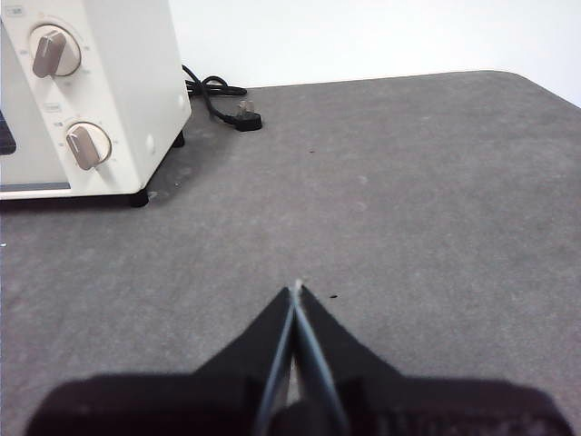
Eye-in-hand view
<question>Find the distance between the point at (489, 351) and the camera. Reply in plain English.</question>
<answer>The point at (489, 351) sits about 24.9 cm away.</answer>
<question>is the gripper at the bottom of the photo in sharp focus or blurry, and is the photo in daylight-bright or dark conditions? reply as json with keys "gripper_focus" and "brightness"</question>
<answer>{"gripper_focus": "blurry", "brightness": "bright"}</answer>
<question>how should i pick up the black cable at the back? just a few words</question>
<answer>grip it by the plug</answer>
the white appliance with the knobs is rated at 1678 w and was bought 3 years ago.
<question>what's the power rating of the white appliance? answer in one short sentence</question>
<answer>it's rated at 1678 w.</answer>
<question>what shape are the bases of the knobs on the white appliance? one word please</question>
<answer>round</answer>
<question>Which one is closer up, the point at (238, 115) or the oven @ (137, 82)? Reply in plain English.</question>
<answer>I'd say the oven @ (137, 82).</answer>
